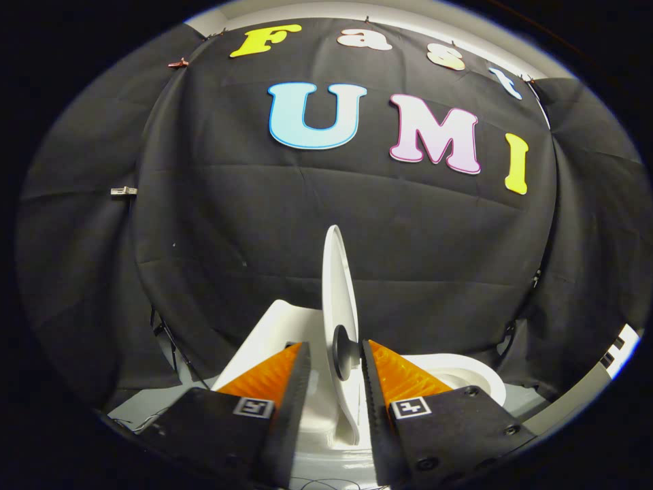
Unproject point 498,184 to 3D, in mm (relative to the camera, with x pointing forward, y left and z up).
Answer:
(662, -680, 292)

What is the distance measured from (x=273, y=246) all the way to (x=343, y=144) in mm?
433

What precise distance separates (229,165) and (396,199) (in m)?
0.56

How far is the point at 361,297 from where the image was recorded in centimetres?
75.0

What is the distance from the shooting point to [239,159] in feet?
2.07

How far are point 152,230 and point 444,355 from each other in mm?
1138

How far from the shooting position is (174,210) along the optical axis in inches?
26.11

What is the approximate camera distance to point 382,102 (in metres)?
0.60

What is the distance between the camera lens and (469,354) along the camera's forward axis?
0.86 m

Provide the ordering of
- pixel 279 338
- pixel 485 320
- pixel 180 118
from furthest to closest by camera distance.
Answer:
pixel 485 320, pixel 180 118, pixel 279 338

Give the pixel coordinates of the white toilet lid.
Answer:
[338, 286]

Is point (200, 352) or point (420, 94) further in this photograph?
point (200, 352)

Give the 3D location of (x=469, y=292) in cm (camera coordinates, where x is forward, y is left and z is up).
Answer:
(76.4, -58.9, -22.3)

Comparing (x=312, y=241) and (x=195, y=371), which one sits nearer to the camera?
(x=312, y=241)

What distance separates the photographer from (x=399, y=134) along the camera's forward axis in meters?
0.63

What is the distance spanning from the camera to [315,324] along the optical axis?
0.47 m

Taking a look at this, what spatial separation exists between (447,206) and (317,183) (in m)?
0.45

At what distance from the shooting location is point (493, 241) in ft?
2.35

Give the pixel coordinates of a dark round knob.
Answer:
[346, 351]
